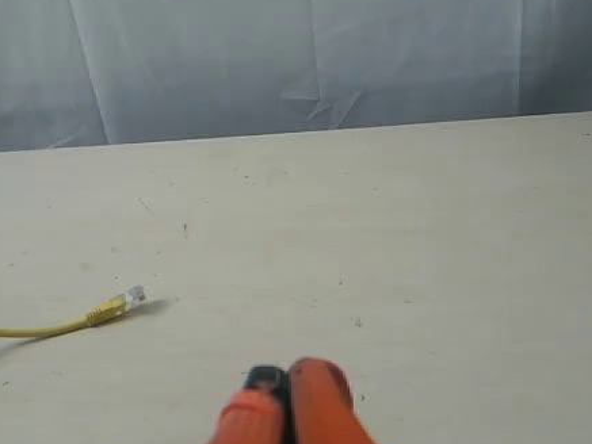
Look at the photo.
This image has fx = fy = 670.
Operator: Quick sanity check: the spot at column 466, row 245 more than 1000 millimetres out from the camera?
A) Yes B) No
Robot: B)
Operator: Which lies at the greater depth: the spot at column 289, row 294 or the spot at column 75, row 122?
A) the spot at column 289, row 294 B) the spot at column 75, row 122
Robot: B)
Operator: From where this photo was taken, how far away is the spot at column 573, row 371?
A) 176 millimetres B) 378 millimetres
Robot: B)
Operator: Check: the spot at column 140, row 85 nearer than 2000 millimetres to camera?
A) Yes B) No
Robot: A)
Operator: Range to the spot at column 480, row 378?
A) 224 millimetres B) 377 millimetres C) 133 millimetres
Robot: B)
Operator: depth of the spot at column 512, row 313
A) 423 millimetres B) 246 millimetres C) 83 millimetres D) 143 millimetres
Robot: A)
